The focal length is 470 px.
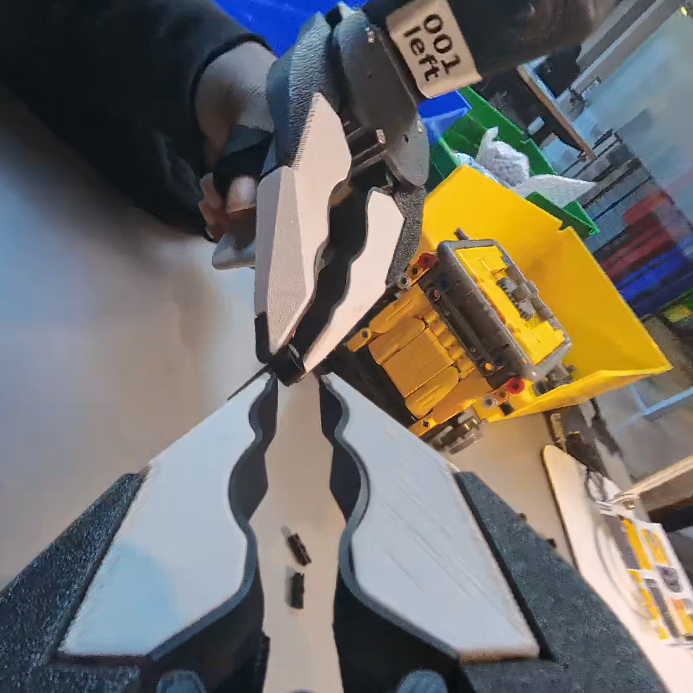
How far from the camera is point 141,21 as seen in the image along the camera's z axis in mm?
254

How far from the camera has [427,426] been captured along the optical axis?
27.8cm

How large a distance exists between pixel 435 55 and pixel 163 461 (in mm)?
211

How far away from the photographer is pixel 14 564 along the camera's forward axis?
0.138 m

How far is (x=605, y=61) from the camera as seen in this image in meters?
5.689

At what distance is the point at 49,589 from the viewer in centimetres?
6.2

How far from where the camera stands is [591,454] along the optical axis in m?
0.528

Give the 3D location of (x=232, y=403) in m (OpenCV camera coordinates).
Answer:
(-0.029, 0.015, 0.113)

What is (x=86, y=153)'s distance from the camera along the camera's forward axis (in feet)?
0.933

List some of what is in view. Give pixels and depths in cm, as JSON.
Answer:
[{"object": "yellow brick vehicle", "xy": [444, 339], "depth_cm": 26.4}, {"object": "black beam", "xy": [290, 364], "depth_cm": 15.6}]

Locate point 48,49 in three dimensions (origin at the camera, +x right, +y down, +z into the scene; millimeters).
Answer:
(-158, -151, 264)

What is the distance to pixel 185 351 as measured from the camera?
0.248 meters

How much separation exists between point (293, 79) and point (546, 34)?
9.5 cm

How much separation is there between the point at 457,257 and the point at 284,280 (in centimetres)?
12.7
